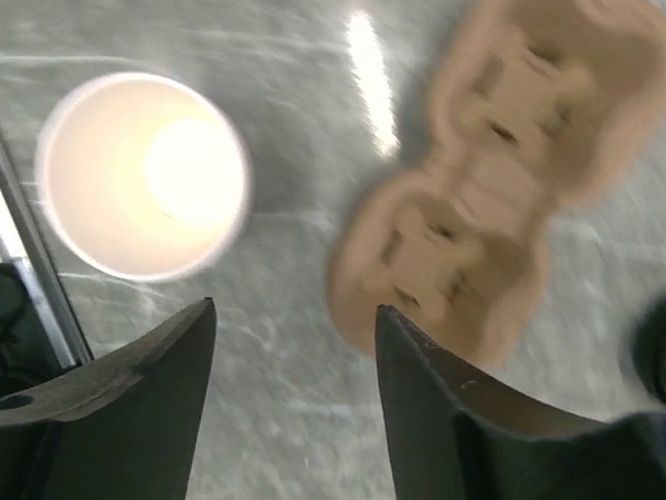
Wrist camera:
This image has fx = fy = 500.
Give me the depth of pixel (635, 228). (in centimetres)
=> Around 33.2 centimetres.
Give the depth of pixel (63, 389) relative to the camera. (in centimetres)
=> It's roughly 8.0 centimetres from the lens.
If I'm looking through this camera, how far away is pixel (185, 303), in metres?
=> I'd estimate 0.332 metres.
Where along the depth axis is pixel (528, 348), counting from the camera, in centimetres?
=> Estimated at 34.7 centimetres.
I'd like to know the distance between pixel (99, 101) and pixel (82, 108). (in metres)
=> roughly 0.007 metres
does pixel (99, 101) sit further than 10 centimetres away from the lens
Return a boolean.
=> True
